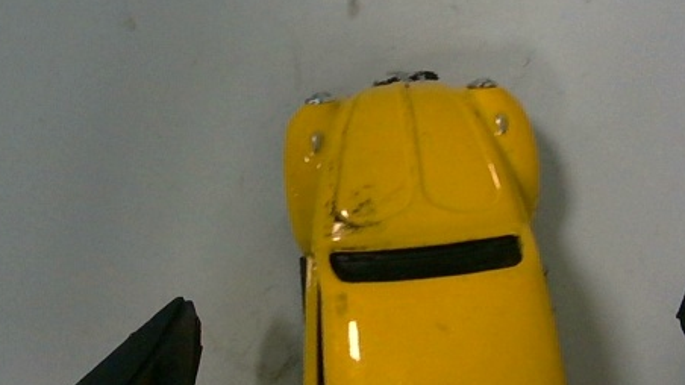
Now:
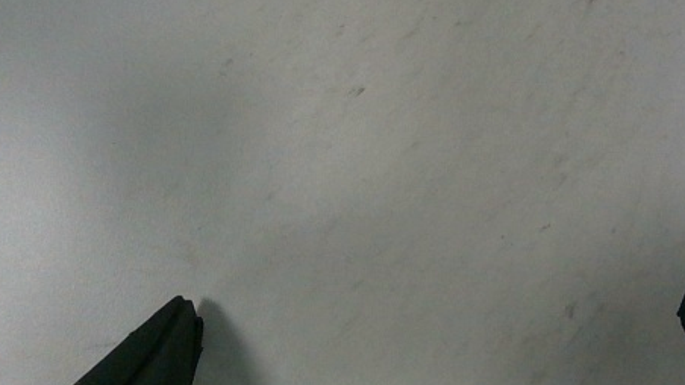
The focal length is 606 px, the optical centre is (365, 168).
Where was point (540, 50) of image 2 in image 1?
out of view
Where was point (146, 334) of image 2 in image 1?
on the gripper
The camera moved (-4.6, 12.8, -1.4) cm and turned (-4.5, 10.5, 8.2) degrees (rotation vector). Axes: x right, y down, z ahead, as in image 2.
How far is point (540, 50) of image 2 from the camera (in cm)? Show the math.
In image 1: out of view, so can't triangulate
Depth by eye ≈ 11.7 cm
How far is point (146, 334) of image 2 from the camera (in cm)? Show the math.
In image 1: it moves with the camera, so can't triangulate
Depth by eye ≈ 8.4 cm
